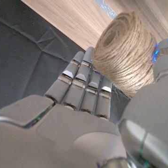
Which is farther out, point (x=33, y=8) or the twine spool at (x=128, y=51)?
point (x=33, y=8)
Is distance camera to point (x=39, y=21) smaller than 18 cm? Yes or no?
no
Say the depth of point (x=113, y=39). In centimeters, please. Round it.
11 cm
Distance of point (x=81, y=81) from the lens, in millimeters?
114 mm
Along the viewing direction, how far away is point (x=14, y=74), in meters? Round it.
0.42 m
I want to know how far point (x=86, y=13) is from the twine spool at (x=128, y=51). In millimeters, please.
237 mm
